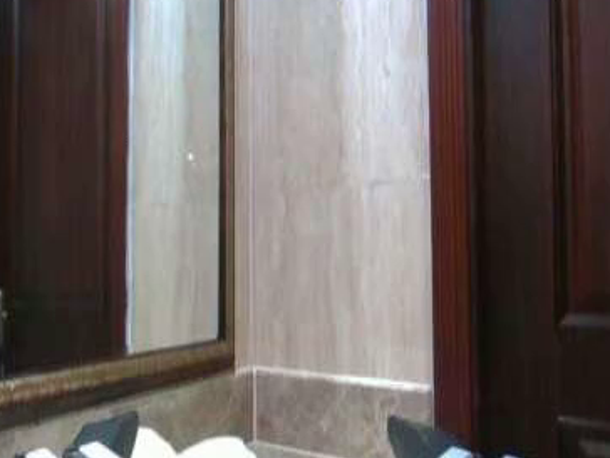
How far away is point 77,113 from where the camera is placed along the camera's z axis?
4.929ft

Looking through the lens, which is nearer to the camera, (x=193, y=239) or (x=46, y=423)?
(x=46, y=423)

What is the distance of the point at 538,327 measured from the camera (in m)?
1.019

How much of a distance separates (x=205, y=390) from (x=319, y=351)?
0.239 m

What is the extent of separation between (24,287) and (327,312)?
102.0cm

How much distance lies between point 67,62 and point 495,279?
1223 mm

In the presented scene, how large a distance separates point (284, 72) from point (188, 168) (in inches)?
10.88

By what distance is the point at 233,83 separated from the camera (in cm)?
106.4

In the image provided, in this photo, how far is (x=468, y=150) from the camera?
97.3 centimetres

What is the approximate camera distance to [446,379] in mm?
965

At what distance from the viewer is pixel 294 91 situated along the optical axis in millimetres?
1147

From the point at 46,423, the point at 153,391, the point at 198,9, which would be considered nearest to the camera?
the point at 46,423

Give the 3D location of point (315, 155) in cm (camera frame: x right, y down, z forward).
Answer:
(2.0, -11.2, 111.6)

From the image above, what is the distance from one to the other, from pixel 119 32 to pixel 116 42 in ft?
0.067

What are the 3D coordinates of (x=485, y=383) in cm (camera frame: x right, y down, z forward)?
(32.2, 20.9, 102.3)

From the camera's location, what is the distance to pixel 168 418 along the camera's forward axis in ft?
2.869

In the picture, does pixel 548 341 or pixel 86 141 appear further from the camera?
pixel 86 141

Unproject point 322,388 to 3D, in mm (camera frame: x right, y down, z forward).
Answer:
(33, 230, 1059)

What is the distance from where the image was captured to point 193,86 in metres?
1.249

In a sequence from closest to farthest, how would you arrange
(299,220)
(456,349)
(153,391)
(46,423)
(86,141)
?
(46,423)
(153,391)
(456,349)
(299,220)
(86,141)

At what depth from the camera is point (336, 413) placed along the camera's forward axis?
1.043 m

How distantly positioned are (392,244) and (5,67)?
1330mm

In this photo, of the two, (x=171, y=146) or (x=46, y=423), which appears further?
(x=171, y=146)
